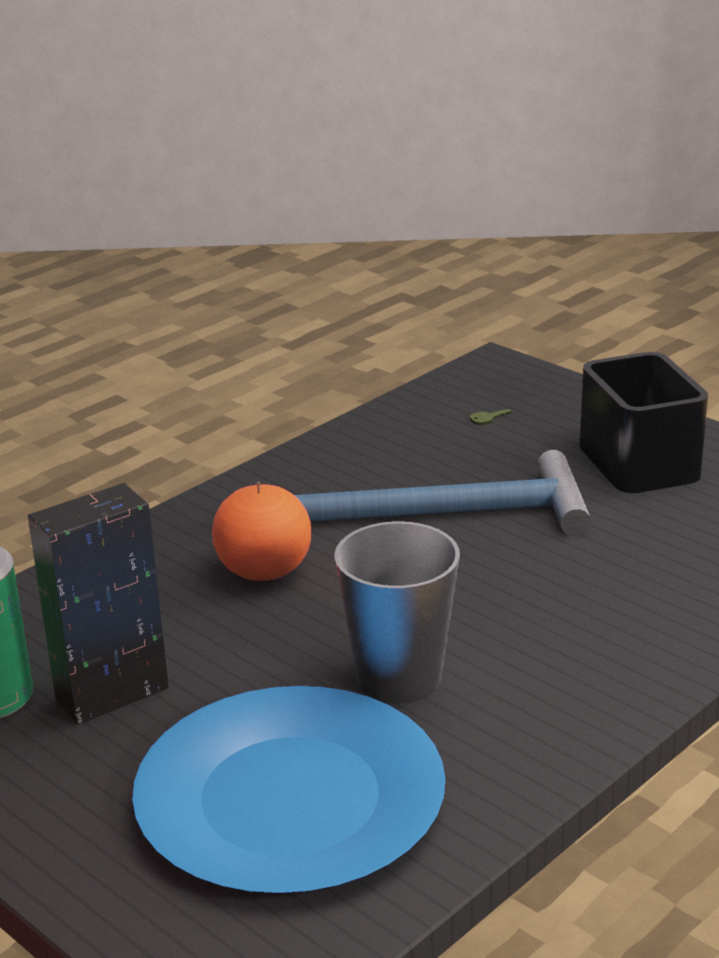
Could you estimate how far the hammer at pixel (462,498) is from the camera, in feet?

Depth: 4.6 feet.

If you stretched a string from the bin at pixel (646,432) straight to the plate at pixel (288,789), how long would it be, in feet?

About 1.7 feet apart.

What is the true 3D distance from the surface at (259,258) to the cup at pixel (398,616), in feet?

Roughly 9.8 feet.

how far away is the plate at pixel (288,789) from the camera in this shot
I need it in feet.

The depth is 3.6 feet.

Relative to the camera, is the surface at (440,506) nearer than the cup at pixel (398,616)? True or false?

False

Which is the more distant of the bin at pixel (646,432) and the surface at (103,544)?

Probably the bin at pixel (646,432).

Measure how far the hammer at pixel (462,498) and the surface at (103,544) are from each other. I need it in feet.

Somewhere around 1.3 feet.

